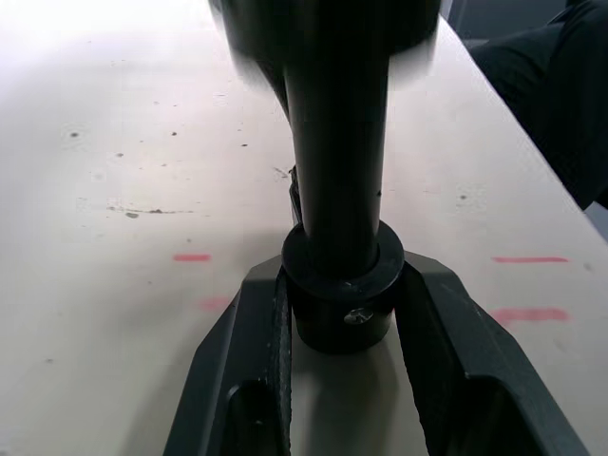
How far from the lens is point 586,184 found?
0.523 meters

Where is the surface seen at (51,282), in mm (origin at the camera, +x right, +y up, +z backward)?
(-75, -16, -110)

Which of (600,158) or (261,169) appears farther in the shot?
(600,158)

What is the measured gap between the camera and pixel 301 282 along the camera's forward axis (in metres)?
0.078

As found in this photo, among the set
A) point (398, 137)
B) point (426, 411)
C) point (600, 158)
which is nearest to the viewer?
point (426, 411)

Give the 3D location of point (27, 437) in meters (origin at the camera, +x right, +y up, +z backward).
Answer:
(-0.061, -0.046, -0.081)

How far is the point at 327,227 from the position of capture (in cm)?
7.1

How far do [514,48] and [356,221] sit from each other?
67.6 centimetres

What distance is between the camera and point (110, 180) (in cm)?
14.2

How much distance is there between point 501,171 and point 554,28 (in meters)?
0.604

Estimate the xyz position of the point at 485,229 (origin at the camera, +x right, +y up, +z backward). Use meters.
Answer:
(0.060, -0.001, -0.123)

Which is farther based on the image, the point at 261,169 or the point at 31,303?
the point at 261,169

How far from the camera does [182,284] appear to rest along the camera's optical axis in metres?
0.109

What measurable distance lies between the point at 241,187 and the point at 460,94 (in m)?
0.118

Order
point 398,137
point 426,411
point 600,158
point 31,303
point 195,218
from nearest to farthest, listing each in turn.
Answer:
1. point 426,411
2. point 31,303
3. point 195,218
4. point 398,137
5. point 600,158

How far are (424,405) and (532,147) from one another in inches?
4.84

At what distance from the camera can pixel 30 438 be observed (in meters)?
0.081

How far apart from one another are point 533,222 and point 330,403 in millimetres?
90

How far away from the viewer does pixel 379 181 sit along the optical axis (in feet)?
0.226

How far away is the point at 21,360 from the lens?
0.093 metres

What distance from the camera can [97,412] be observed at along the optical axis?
3.32 inches

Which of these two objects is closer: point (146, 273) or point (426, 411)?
point (426, 411)

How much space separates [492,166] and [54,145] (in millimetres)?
180
